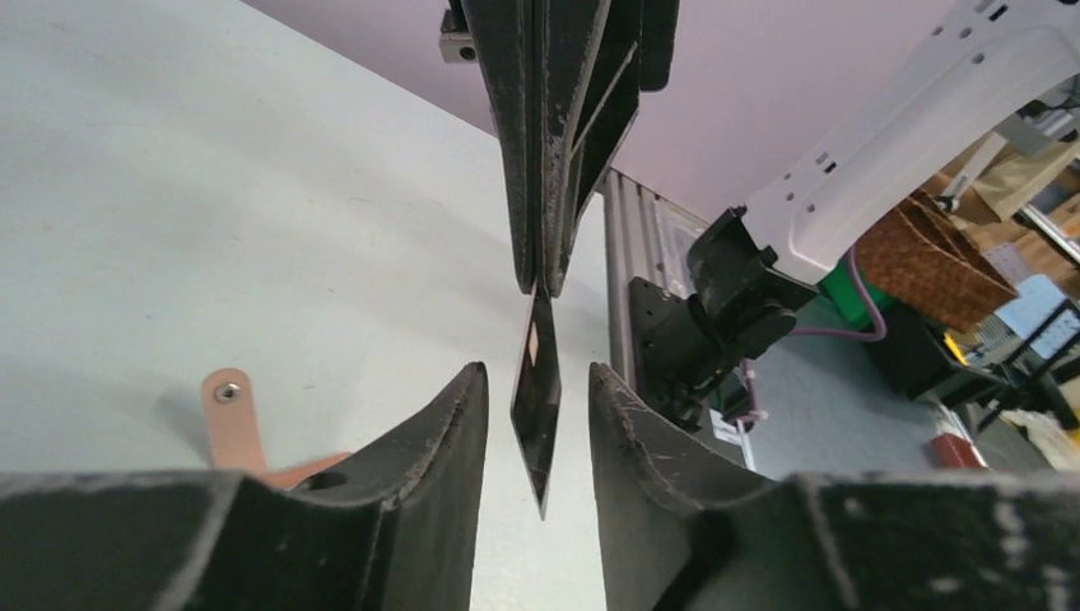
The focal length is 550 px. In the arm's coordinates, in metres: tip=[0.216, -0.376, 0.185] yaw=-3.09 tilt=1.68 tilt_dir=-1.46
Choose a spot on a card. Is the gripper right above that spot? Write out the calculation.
Card: at (540, 388)
Where the gripper would land: (537, 372)
Offset right in the image ≈ -0.003 m
Offset up in the image ≈ -0.012 m
Image right, in the arm's axes = (cos(yaw), sin(yaw)) = (cos(-3.09), sin(-3.09)) = (-0.999, -0.052)
Image up, in the arm's axes = (-sin(yaw), cos(yaw)) = (0.052, -0.999)
Move = offset right · image right + offset up · image up = -0.003 · (-0.999, -0.052) + (-0.012) · (0.052, -0.999) = (0.002, 0.012) m
Goal = tip + move = (0.216, -0.376) + (0.002, 0.012) = (0.218, -0.364) m
Length of the move = √(0.002² + 0.012²) = 0.012 m
Lined up (within 0.02 m)? 0.012 < 0.02, so yes
